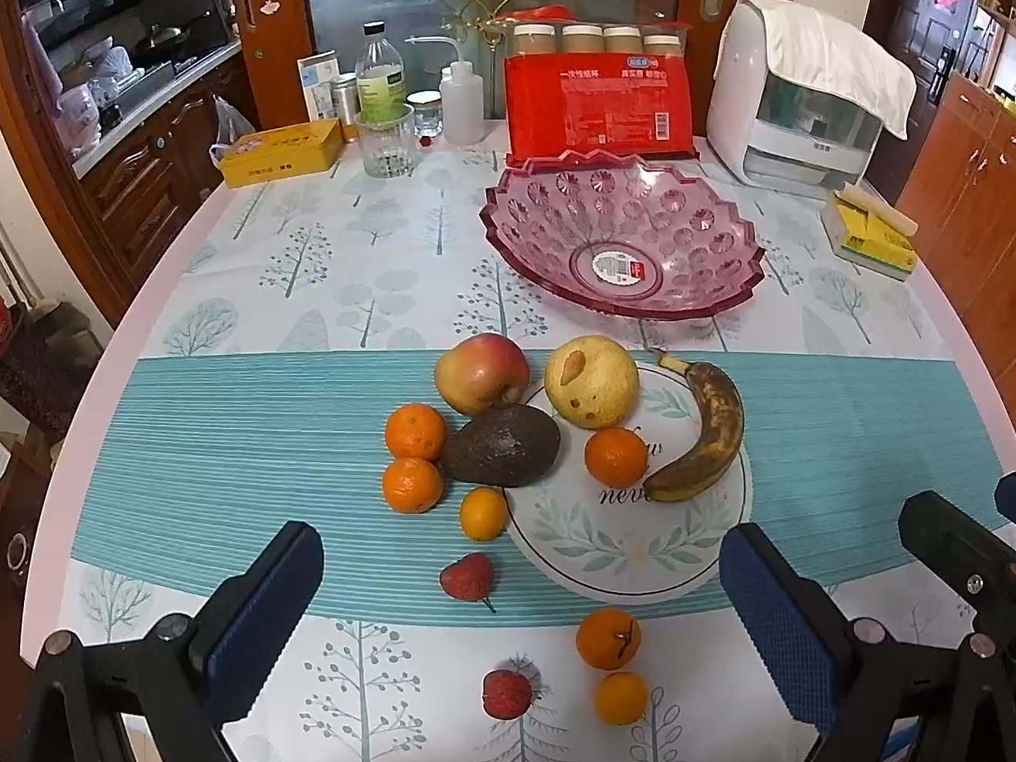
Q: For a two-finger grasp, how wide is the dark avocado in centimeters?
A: roughly 7.4 centimeters
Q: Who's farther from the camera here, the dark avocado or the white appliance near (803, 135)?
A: the white appliance
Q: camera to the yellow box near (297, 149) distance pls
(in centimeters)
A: roughly 57.4 centimeters
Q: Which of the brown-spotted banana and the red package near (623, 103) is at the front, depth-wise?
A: the brown-spotted banana
